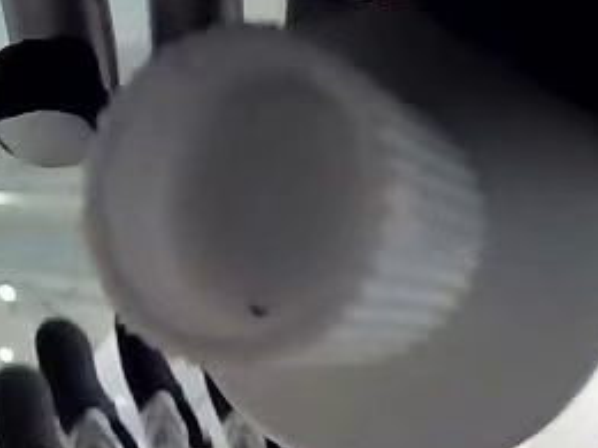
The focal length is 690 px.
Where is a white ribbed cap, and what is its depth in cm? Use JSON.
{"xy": [339, 249], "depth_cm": 6.3}
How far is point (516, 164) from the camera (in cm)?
7.0
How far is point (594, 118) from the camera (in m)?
0.07
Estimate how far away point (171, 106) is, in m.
0.07
